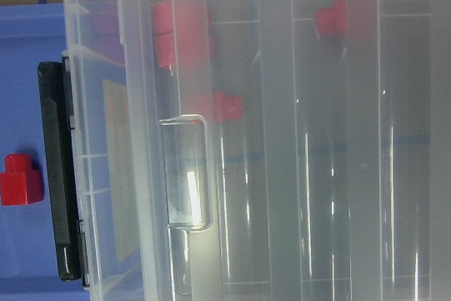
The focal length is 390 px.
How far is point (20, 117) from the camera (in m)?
0.449
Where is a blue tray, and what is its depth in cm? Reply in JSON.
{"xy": [11, 91], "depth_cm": 44.5}
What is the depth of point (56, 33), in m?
0.434
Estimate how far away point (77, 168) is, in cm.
29.5
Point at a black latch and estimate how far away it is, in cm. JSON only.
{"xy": [61, 175], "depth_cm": 30.9}
